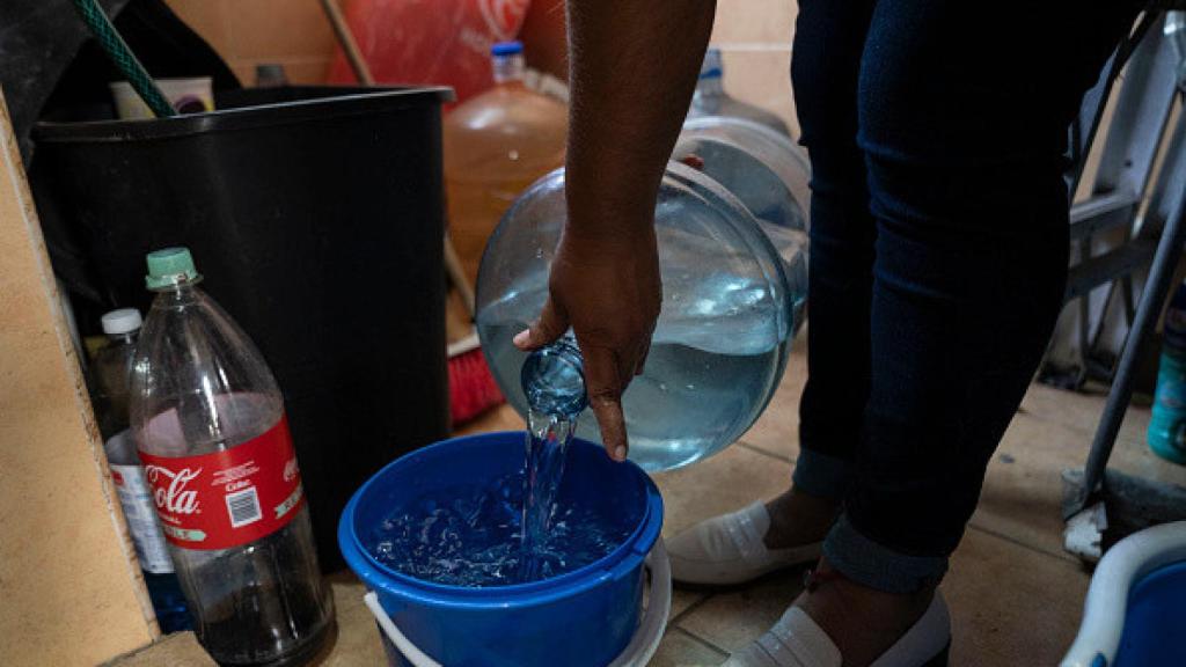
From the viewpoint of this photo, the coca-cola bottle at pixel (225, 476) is 33.6 in away.
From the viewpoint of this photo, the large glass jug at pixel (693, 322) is 37.5 in away.
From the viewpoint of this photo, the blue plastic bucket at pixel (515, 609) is 28.7 in away.
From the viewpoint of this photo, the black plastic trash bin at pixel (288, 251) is 37.0 in away.
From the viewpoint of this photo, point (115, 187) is 35.2 in away.
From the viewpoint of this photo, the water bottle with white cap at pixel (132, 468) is 35.8 in away.
